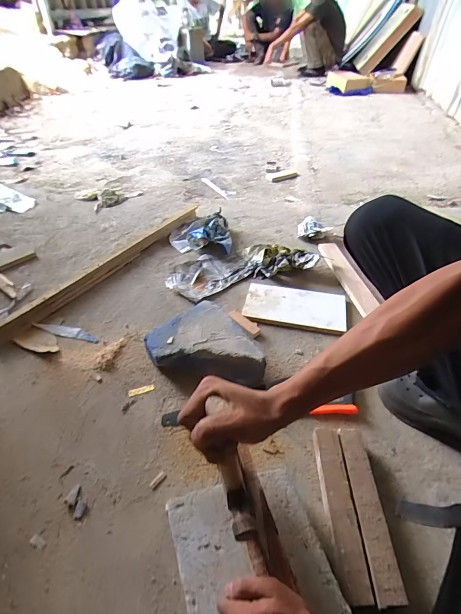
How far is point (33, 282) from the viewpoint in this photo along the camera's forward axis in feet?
3.28

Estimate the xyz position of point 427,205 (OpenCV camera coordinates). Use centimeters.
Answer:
(85.5, -44.4, 143.2)

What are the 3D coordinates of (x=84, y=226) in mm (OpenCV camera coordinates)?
(-548, -302, 1237)

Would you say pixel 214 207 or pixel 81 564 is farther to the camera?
pixel 214 207

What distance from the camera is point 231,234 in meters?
1.16

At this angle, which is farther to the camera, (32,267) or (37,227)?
(37,227)

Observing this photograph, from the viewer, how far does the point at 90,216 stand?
1.29 metres

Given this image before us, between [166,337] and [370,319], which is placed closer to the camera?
[370,319]

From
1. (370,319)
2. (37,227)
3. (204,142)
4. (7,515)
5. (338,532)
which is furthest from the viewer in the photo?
(204,142)

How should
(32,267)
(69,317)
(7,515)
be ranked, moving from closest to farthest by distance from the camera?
(7,515) → (69,317) → (32,267)

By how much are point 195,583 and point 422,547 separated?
1.199 ft

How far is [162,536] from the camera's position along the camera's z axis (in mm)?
545

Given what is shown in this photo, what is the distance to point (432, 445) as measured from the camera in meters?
0.64

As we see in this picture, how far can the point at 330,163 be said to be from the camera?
175.3 centimetres

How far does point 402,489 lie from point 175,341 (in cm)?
52.4

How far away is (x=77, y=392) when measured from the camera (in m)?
0.74

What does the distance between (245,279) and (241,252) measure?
130 mm

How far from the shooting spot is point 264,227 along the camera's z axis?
4.019ft

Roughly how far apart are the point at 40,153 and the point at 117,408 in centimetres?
166.4

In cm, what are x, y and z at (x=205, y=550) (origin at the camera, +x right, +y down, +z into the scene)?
(-3.6, 34.9, 47.1)

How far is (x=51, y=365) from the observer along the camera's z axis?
78.3 centimetres

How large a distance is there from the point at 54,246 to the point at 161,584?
102.8 centimetres

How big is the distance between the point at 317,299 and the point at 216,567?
65.6 cm
